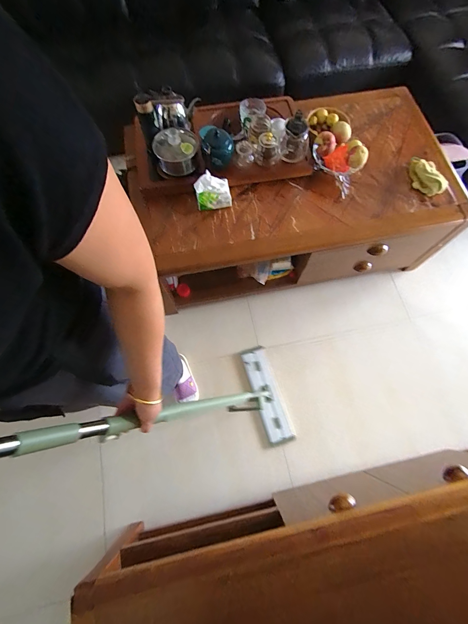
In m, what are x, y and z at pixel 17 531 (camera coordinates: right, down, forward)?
(-0.992, 1.007, 1.289)

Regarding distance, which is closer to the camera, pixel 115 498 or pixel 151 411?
pixel 151 411

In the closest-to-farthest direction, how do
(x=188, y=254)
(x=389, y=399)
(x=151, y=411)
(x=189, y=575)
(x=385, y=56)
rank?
(x=151, y=411), (x=189, y=575), (x=188, y=254), (x=389, y=399), (x=385, y=56)

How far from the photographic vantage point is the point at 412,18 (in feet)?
5.308

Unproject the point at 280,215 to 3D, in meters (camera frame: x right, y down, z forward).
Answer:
(0.186, -0.385, 1.123)

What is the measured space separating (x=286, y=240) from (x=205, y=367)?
0.688 meters

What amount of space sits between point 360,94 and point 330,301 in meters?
1.007

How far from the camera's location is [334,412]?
127.0 cm

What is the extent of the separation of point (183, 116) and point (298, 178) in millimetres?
532

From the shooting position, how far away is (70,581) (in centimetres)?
114.1

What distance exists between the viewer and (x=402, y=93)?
55.02 inches

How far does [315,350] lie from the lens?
1398 millimetres

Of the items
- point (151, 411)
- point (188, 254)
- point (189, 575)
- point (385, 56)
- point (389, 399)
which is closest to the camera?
point (151, 411)

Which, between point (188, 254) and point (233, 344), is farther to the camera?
point (233, 344)

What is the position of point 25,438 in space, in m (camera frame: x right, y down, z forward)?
(-0.275, 0.166, 0.371)

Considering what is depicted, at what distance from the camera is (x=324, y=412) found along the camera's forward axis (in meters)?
1.274

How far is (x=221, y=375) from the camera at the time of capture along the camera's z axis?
4.347ft

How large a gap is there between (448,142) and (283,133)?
2.889 feet

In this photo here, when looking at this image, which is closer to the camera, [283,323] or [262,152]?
[262,152]

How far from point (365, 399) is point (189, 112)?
4.819ft

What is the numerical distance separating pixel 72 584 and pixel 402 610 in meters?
1.209

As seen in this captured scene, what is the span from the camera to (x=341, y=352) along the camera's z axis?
1389mm

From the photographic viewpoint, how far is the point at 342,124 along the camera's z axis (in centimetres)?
109.5
